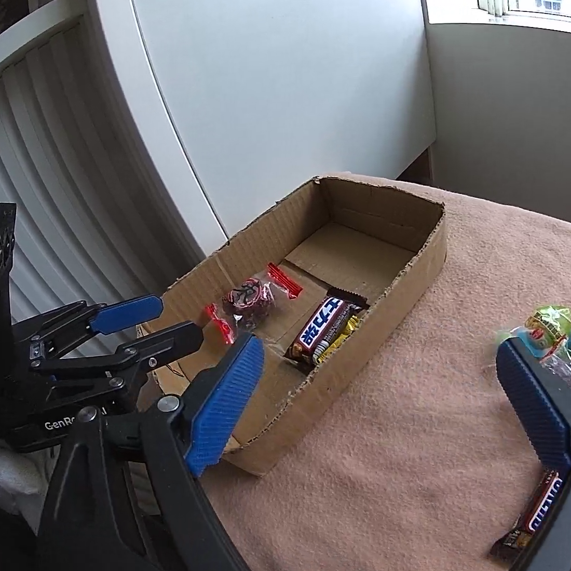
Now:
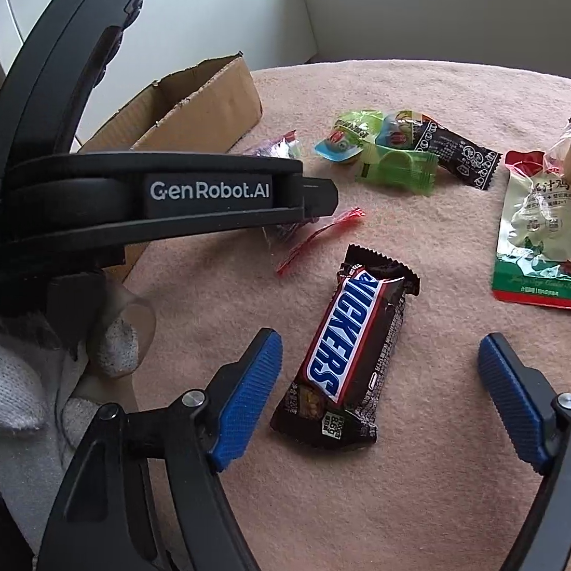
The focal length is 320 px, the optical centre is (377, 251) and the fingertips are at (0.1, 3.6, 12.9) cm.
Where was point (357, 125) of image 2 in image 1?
[552, 324]
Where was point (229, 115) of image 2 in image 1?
[428, 271]
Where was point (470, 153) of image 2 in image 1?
out of view
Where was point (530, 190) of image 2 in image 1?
out of view
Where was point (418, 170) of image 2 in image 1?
out of view
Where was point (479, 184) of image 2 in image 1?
out of view
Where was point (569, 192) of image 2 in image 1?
out of view
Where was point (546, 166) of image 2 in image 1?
out of view
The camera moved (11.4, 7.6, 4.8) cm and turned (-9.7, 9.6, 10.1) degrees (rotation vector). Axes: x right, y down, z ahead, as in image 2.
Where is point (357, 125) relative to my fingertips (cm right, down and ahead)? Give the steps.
Match in image 1: (552, 324)
Lens distortion: too large to triangulate
Depth by eye ≈ 19.0 cm
Right of the camera ≈ -1.2 cm
Down from the camera ≈ -7.9 cm
From the fingertips = (right, down, depth) - fingertips = (-1.2, -7.9, 19.0) - (0.1, 3.6, 12.9) = (-1.3, -11.5, 6.1) cm
Between the fingers? no
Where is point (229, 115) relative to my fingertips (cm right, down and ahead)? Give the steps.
Match in image 1: (428, 271)
Lens distortion: too large to triangulate
Depth by eye ≈ 21.8 cm
Right of the camera ≈ -11.8 cm
Down from the camera ≈ -10.8 cm
From the fingertips = (right, down, depth) - fingertips = (-11.8, -10.8, 21.8) - (0.1, 3.6, 12.9) = (-11.9, -14.4, 8.9) cm
Between the fingers? no
